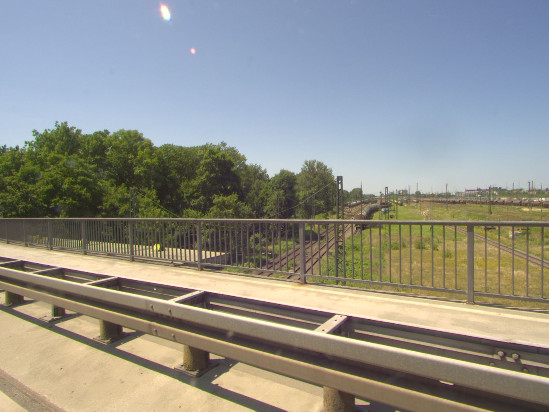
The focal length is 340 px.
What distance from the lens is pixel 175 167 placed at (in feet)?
243

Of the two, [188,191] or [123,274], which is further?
[188,191]

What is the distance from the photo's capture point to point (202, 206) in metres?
68.1

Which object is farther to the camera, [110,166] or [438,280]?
[110,166]

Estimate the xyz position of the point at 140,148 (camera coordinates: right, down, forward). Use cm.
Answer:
(-2482, -1017, 6295)

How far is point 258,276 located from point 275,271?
3.39 metres

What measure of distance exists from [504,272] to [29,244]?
155 ft

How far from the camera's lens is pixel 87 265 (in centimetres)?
777

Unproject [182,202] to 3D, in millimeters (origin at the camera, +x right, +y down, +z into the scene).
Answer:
(-18929, -722, 69701)

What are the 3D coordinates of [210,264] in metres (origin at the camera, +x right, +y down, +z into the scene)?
(-1.23, 1.08, 6.49)

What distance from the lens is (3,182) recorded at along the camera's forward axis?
133 ft

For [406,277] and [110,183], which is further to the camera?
[110,183]

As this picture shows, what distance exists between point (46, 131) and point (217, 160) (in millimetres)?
30756

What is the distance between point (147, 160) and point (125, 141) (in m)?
7.40

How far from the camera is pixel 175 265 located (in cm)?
725

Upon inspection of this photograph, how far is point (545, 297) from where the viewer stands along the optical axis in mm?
30671

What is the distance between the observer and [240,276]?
44902 millimetres

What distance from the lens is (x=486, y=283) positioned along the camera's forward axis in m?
36.3

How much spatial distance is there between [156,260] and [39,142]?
6668 cm

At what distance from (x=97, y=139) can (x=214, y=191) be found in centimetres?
2344

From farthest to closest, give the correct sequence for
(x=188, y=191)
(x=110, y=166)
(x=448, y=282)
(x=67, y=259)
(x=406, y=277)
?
(x=188, y=191), (x=110, y=166), (x=406, y=277), (x=448, y=282), (x=67, y=259)

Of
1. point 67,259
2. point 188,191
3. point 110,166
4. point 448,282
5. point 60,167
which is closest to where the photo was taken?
point 67,259

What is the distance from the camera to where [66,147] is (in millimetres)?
59506
